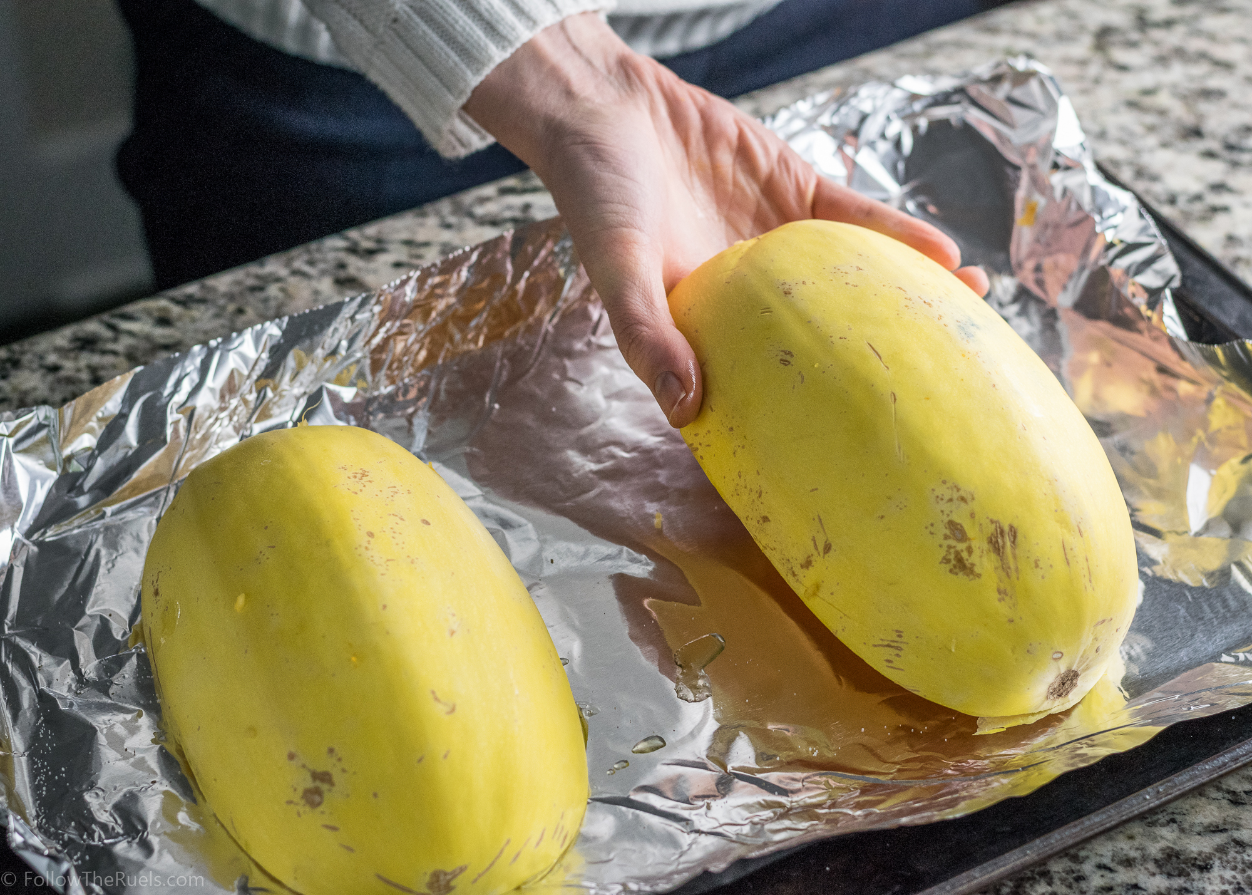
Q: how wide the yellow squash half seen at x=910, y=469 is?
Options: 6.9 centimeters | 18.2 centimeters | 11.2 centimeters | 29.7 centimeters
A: 11.2 centimeters
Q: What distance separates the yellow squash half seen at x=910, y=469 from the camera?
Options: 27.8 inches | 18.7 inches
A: 18.7 inches
